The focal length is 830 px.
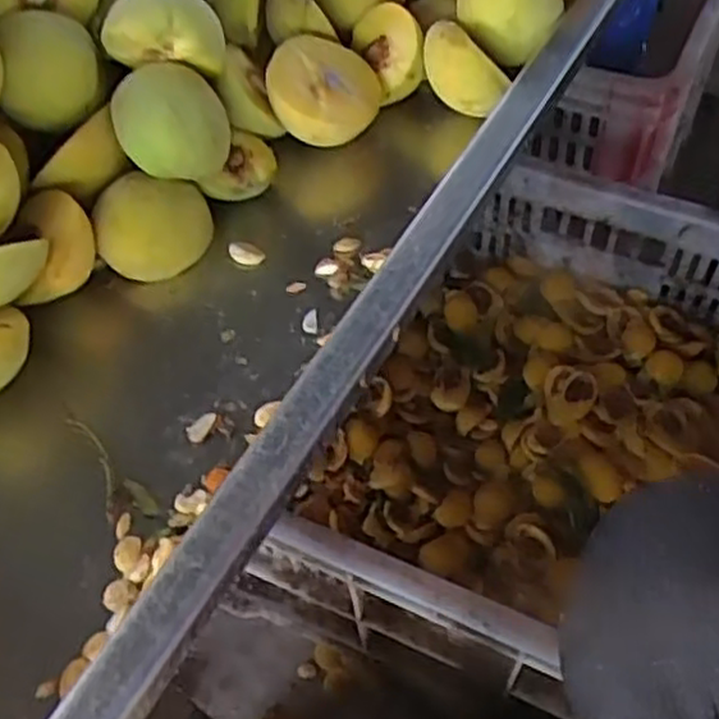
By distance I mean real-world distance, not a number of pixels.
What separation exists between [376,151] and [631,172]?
359 mm

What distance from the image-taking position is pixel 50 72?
437mm

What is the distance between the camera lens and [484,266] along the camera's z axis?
2.410ft

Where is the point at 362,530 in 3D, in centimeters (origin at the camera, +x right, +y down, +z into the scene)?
(0.3, 12.9, 62.3)

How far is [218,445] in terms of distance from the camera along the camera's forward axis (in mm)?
383

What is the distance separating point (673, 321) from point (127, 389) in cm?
44.5

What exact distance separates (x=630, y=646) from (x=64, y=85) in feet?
1.255

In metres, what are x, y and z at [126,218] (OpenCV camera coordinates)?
(-0.119, -0.072, 0.428)

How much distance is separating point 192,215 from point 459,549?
1.018 ft

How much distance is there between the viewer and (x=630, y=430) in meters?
0.601

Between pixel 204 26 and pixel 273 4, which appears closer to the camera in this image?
pixel 204 26

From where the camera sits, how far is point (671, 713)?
0.275 meters

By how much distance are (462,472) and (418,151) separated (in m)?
0.248

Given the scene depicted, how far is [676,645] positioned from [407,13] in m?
0.380

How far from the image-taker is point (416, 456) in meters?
0.638

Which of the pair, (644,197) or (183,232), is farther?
(644,197)

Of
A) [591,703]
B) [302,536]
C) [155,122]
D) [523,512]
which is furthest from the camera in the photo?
[523,512]

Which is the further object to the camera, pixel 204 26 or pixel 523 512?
pixel 523 512

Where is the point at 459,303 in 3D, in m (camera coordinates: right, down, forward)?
(0.085, -0.047, 0.696)

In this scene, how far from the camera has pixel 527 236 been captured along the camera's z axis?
69.9 cm

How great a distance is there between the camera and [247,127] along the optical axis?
48.2 cm

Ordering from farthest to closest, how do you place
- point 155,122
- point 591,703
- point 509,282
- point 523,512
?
point 509,282
point 523,512
point 155,122
point 591,703

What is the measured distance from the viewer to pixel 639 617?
285mm
